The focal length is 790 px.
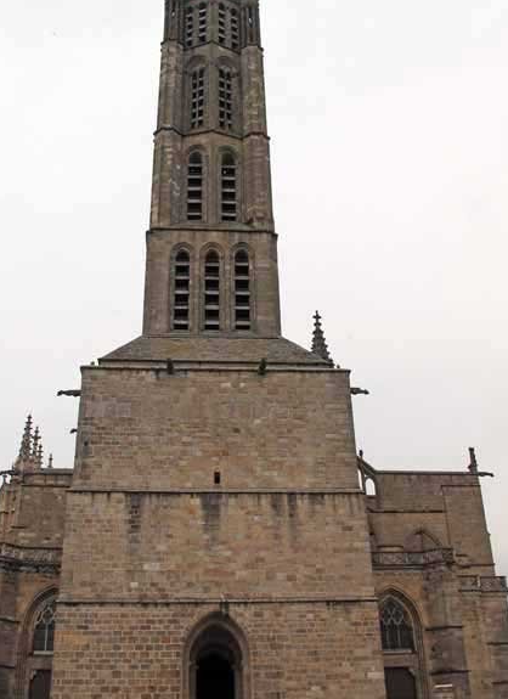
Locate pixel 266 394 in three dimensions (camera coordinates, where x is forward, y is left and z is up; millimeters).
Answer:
(22457, -361, -1282)

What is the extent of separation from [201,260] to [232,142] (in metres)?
5.71

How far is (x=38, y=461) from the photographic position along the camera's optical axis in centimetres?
3381

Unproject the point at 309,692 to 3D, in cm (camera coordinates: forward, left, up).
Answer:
(1860, -131, -811)

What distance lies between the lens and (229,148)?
2907 centimetres

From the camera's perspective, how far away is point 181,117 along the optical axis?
29902 millimetres

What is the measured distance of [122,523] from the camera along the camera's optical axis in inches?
787

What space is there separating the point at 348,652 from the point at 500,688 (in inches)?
411

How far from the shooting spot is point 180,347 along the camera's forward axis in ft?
78.9

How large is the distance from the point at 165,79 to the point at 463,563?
858 inches

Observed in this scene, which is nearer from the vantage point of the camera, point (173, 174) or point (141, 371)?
point (141, 371)

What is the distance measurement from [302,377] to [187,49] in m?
16.5

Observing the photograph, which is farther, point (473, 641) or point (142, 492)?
point (473, 641)

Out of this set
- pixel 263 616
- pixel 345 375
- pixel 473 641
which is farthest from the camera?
pixel 473 641

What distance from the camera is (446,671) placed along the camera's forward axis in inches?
927

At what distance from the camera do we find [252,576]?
19656 millimetres

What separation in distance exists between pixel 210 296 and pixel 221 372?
13.6ft

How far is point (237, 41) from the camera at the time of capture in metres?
32.7

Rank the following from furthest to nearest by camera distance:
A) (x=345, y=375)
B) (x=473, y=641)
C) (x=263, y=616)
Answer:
(x=473, y=641) → (x=345, y=375) → (x=263, y=616)

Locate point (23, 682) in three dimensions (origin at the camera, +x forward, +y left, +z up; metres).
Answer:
(23.47, 6.94, -10.03)

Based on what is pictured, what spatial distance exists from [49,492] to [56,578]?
15.6ft

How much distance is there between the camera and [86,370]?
22188 mm

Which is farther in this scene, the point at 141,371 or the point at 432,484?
the point at 432,484
